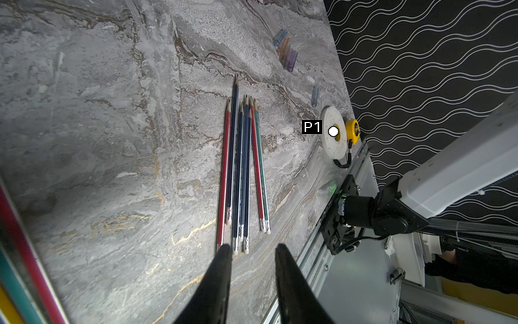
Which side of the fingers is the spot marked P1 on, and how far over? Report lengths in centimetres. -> Right 19.5cm
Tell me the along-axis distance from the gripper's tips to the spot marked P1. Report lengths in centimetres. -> 35.8cm
